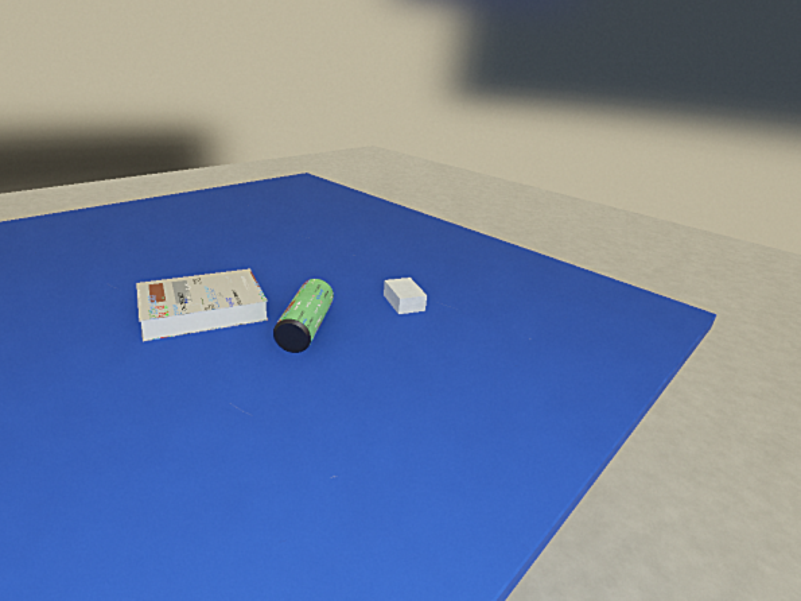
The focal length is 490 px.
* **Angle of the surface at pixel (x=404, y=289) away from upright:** 89 degrees
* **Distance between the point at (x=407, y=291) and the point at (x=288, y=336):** 0.225 metres
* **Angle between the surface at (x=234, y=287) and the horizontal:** 0 degrees
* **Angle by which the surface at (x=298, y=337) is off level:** 89 degrees
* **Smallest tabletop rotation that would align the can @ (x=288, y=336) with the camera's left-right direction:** 83 degrees
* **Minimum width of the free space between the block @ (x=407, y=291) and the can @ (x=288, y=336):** 0.099 metres
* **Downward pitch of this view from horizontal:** 28 degrees
